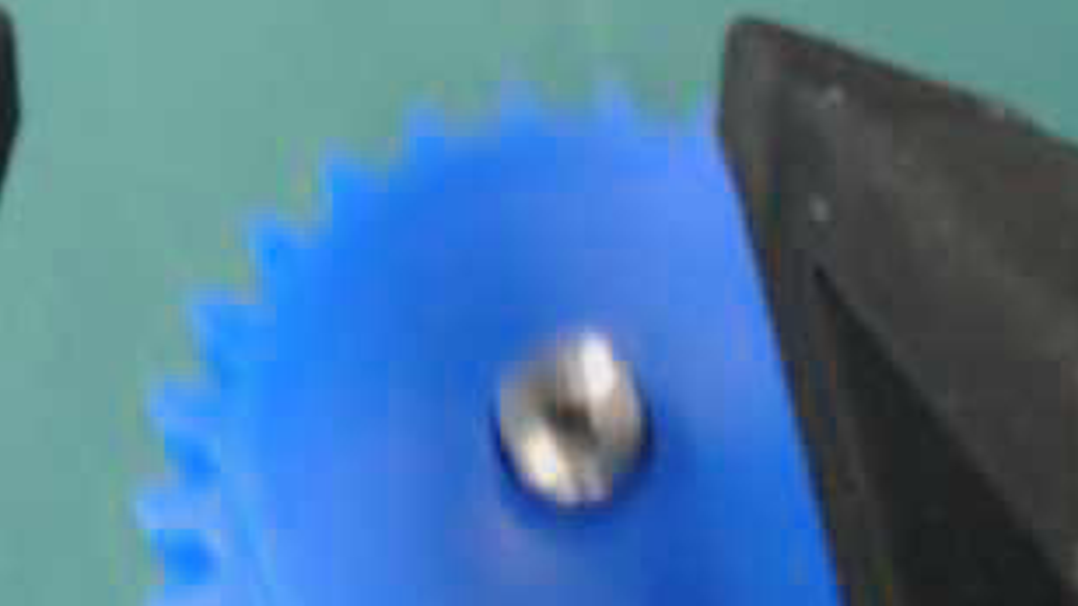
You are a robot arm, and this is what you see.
**Question:** The shaft @ (575,415): how wide?
**Answer:** 1.3 centimetres

**Question:** Depth of the shaft @ (575,415) from the viewer?
**Answer:** 18.7 centimetres

